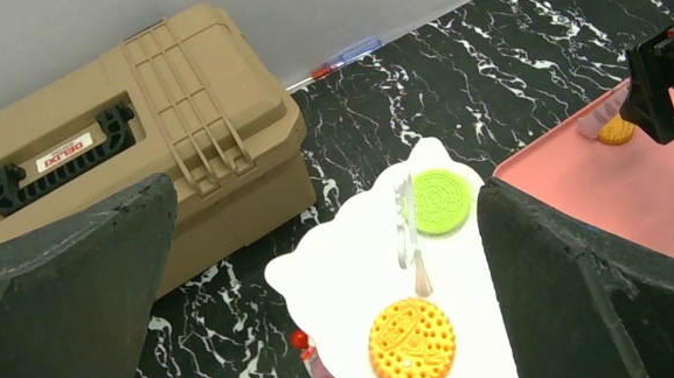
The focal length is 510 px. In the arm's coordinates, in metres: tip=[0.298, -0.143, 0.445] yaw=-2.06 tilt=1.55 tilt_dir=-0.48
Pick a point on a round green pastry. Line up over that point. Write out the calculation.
Round green pastry: at (443, 191)
Where the gripper would land: (382, 342)
Error right in the image ≈ 0.045 m
Error up in the image ≈ 0.091 m
Image right, in the arm's axes = (cos(yaw), sin(yaw)) = (cos(-2.06), sin(-2.06)) = (-0.470, -0.883)
Image up, in the arm's axes = (-sin(yaw), cos(yaw)) = (0.883, -0.470)
Move = error right × image right + error up × image up = 0.045 × (-0.470, -0.883) + 0.091 × (0.883, -0.470) = (0.059, -0.083) m
Goal = tip + move = (0.298, -0.143) + (0.059, -0.083) = (0.357, -0.226) m
Distance to move = √(0.059² + (-0.083)²) = 0.102 m
Lined up before the move (within 0.02 m)? 0.102 ≥ 0.02, so no
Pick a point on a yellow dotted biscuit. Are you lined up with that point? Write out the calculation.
Yellow dotted biscuit: at (412, 337)
Where the gripper would land: (382, 342)
Error right in the image ≈ 0.017 m
Error up in the image ≈ 0.002 m
Image right, in the arm's axes = (cos(yaw), sin(yaw)) = (cos(-2.06), sin(-2.06)) = (-0.470, -0.883)
Image up, in the arm's axes = (-sin(yaw), cos(yaw)) = (0.883, -0.470)
Move = error right × image right + error up × image up = 0.017 × (-0.470, -0.883) + 0.002 × (0.883, -0.470) = (-0.006, -0.016) m
Goal = tip + move = (0.298, -0.143) + (-0.006, -0.016) = (0.292, -0.159) m
Distance to move = √((-0.006)² + (-0.016)²) = 0.017 m
Lined up (within 0.02 m)? 0.017 < 0.02, so yes
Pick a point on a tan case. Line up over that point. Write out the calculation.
Tan case: at (216, 124)
Where the gripper would land: (382, 342)
Error right in the image ≈ -0.147 m
Error up in the image ≈ 0.215 m
Image right, in the arm's axes = (cos(yaw), sin(yaw)) = (cos(-2.06), sin(-2.06)) = (-0.470, -0.883)
Image up, in the arm's axes = (-sin(yaw), cos(yaw)) = (0.883, -0.470)
Move = error right × image right + error up × image up = -0.147 × (-0.470, -0.883) + 0.215 × (0.883, -0.470) = (0.259, 0.029) m
Goal = tip + move = (0.298, -0.143) + (0.259, 0.029) = (0.557, -0.114) m
Distance to move = √(0.259² + 0.029²) = 0.261 m
Lined up before the move (within 0.02 m)? 0.261 ≥ 0.02, so no
